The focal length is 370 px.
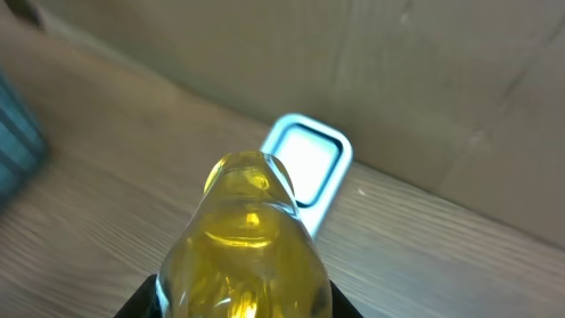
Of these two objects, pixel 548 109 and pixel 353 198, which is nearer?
pixel 548 109

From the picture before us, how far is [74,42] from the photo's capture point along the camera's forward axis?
0.593 metres

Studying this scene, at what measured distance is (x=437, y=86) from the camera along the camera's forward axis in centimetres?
34.0

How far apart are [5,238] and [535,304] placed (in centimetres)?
59.7

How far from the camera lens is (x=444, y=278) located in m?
0.409

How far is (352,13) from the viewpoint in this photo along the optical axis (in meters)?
0.324

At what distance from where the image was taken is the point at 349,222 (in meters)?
0.440

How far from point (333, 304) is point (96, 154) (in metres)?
0.482

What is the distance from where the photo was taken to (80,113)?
1.692 ft

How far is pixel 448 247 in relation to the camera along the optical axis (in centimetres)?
42.8

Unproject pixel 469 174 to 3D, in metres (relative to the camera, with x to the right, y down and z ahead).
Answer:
(0.197, 0.017, 0.407)

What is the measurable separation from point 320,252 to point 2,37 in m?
0.641

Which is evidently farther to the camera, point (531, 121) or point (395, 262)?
point (395, 262)

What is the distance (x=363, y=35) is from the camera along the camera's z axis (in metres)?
0.337

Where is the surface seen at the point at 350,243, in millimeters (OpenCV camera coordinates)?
(76, 96, 426)

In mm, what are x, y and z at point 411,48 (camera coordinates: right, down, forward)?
(109, -94, 324)

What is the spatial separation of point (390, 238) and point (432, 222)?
5.5 cm

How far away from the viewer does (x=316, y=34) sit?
36.3 cm

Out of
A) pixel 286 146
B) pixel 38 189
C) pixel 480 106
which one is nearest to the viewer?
pixel 480 106

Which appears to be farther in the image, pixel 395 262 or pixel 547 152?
pixel 395 262

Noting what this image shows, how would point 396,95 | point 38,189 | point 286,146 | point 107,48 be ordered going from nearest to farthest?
point 396,95 → point 286,146 → point 38,189 → point 107,48

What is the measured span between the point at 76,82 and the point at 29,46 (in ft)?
0.452

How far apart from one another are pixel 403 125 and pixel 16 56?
609mm
